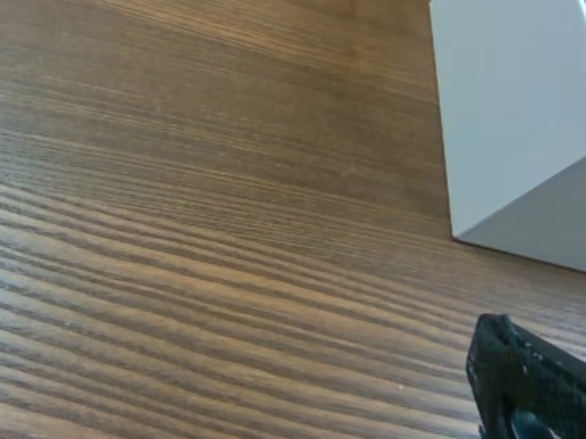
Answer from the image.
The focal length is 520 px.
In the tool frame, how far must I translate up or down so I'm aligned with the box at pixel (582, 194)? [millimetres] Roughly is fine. Move the gripper 35 mm down.
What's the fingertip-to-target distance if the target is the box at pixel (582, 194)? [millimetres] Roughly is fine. 188 mm in a straight line.
